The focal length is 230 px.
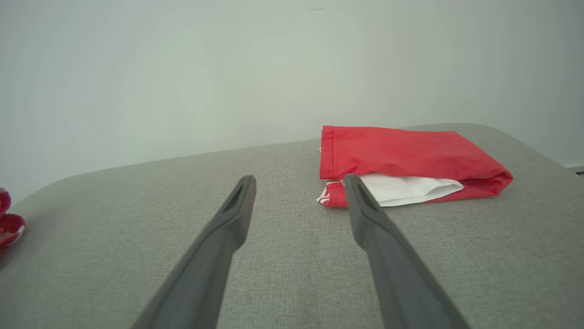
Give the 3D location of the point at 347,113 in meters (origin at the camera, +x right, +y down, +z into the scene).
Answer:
(0.129, -0.115, 0.525)

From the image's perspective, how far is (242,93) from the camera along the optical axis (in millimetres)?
540

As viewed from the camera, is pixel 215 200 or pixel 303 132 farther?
pixel 303 132

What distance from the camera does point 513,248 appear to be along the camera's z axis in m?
0.184

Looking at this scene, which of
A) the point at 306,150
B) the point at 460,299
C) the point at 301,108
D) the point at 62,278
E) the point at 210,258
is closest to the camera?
the point at 210,258

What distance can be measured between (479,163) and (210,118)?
0.544m

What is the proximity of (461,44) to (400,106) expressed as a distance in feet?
0.511

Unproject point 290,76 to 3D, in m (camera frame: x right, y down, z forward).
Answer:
(-0.005, -0.193, 0.503)

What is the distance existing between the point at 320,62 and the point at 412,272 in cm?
48.2

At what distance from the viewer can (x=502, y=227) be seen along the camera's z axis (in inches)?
7.99

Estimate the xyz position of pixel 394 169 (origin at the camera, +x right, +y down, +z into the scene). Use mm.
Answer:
(114, 7, 251)

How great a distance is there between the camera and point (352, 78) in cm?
48.1

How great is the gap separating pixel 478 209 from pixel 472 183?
0.031m

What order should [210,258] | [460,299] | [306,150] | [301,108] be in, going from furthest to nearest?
[301,108] → [306,150] → [460,299] → [210,258]

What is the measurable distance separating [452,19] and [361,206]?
0.506 m

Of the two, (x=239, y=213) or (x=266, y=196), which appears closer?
(x=239, y=213)

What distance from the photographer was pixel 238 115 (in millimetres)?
569

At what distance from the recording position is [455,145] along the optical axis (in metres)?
0.274

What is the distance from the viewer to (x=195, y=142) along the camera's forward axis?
60.6cm

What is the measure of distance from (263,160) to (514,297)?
0.318 meters

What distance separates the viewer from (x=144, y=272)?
0.212 metres

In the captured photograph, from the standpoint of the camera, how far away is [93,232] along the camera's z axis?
280 millimetres

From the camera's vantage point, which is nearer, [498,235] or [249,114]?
[498,235]
